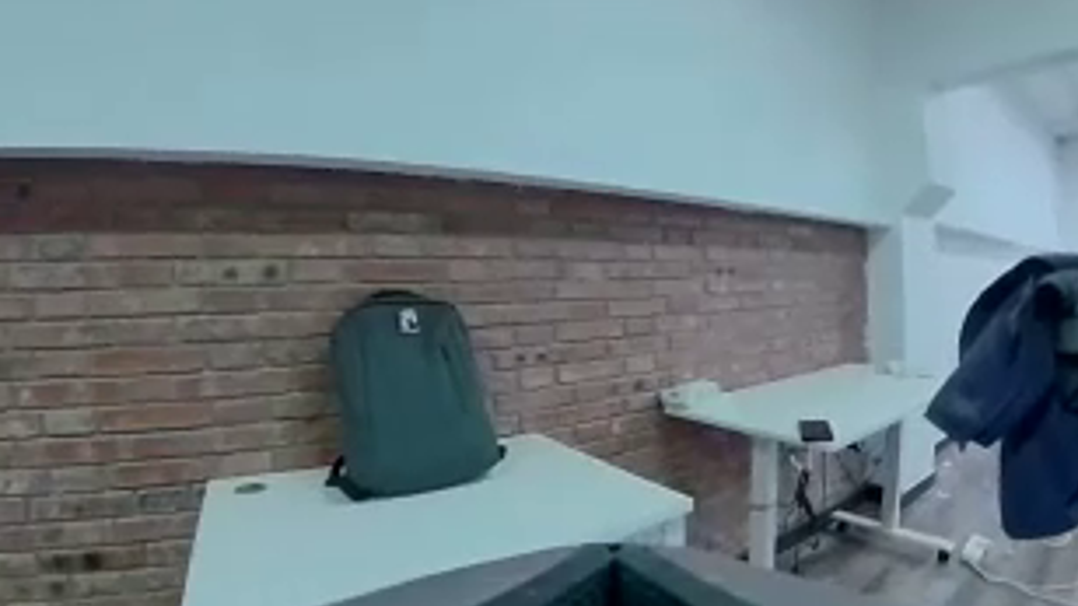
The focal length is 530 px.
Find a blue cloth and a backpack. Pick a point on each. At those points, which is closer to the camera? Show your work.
Blue cloth: at (1058, 415), depth ≈ 29.1 cm
Backpack: at (411, 397), depth ≈ 96.4 cm
Comparison: 29.1 < 96.4
Closer: blue cloth
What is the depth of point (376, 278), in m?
1.16
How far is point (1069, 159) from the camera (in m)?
3.80
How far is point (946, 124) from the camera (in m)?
2.37
